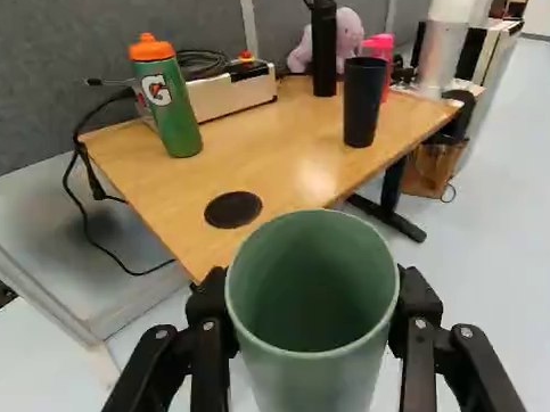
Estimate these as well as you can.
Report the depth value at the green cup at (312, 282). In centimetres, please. 17.5
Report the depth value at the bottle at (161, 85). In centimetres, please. 47.0
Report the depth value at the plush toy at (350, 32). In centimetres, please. 87.5
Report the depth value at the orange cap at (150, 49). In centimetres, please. 44.1
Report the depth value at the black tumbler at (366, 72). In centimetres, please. 49.6
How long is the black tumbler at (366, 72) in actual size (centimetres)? 18.1
